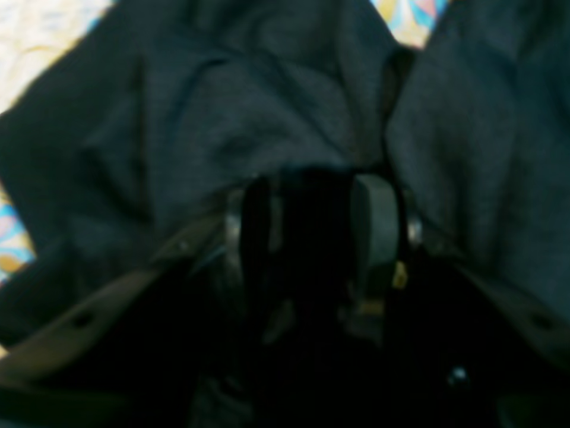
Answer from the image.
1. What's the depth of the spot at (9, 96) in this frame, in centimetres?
That's 16.5 cm.
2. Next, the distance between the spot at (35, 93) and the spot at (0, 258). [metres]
Estimated: 0.081 m.
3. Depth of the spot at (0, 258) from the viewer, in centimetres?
It's about 16.8 cm away.
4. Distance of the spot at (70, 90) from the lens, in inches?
Roughly 5.8 in.
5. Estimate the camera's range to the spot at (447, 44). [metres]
Around 0.122 m.
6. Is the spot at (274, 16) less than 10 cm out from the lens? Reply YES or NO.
NO.
